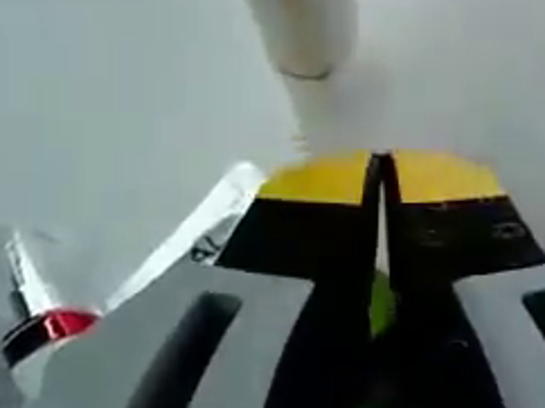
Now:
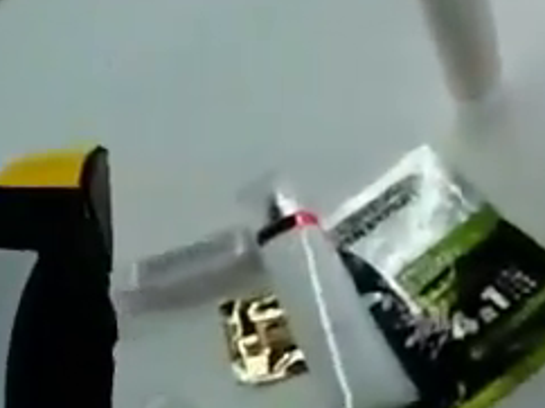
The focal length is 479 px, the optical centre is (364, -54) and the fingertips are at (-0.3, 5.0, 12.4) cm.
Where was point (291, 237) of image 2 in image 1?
[37, 362]
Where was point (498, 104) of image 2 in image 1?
[358, 78]
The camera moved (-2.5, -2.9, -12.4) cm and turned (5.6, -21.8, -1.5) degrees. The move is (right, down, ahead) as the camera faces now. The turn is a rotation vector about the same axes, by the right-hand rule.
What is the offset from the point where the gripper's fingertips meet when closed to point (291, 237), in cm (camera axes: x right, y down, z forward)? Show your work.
Same point in image 1: (37, 362)
Lens distortion: too large to triangulate
Depth by eye ≈ 22.8 cm
Right of the camera ≈ -4.0 cm
Down from the camera ≈ 16.1 cm
Offset = (right, down, depth) - fingertips = (-4.0, 16.1, 22.8) - (-0.3, 5.0, 12.4) = (-3.7, 11.1, 10.4) cm
If I closed now, would that point be between the fingertips? no
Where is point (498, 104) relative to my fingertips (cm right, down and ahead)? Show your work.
Same point in image 1: (358, 78)
Lens distortion: too large to triangulate
Depth by eye ≈ 31.0 cm
Right of the camera ≈ 9.3 cm
Down from the camera ≈ 10.9 cm
Offset = (right, down, depth) - fingertips = (9.3, 10.9, 31.0) - (-0.3, 5.0, 12.4) = (9.6, 5.9, 18.6) cm
If I closed now, would that point be between the fingertips? no
